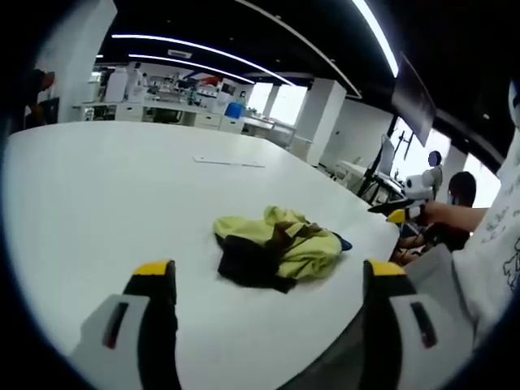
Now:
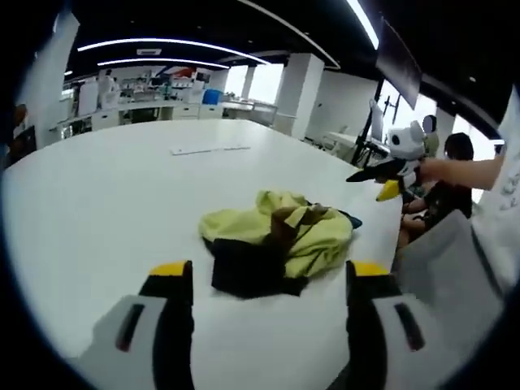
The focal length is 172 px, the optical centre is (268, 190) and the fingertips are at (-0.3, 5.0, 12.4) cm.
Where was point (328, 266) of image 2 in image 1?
[315, 275]
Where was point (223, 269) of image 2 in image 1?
[229, 259]
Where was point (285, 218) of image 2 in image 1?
[286, 228]
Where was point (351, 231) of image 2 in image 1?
[340, 251]
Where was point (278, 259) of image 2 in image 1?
[273, 260]
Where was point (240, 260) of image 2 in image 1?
[245, 254]
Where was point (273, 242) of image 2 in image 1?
[273, 247]
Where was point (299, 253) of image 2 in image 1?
[291, 258]
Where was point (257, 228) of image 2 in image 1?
[261, 234]
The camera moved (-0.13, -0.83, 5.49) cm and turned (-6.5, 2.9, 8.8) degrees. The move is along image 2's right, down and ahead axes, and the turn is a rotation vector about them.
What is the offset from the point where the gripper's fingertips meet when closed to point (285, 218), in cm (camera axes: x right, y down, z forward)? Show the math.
Match in image 1: (286, 228)
Lens distortion: too large to triangulate
Depth ≈ 21.0 cm
Right of the camera = (x - centre x) · depth / focal length = (285 - 268) · 21.0 / 172 = 2.1 cm
Down from the camera = (y - centre y) · depth / focal length = (218 - 190) · 21.0 / 172 = 3.4 cm
From the fingertips = (right, down, depth) - fingertips = (2.1, 3.4, 21.0) - (-0.3, 5.0, 12.4) = (2.4, -1.6, 8.6) cm
Between the fingers? no
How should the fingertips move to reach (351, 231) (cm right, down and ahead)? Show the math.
Match in image 1: (340, 251)
Lens distortion: significant, but it mostly cancels in the depth
With the camera's turn undone = (340, 251) rotated by (6.5, -2.9, -8.8) degrees = (335, 219)
Shift in x = 335 - 351 = -16 px
Pixels from centre = 335 - 268 = 67 px
Depth = (focal length · move right - pixels from centre · move ahead) / shift = (172 · (-0.13) - 67 · 5.49) / (-16) = (-22.36 - 367.83) / (-16) = -390.19 / (-16) = 24.4 cm
Right of the camera ≈ 13.2 cm
Down from the camera ≈ 6.5 cm
From the fingertips = (right, down, depth) - fingertips = (13.2, 6.5, 24.4) - (-0.3, 5.0, 12.4) = (13.5, 1.5, 12.0) cm
Between the fingers? no
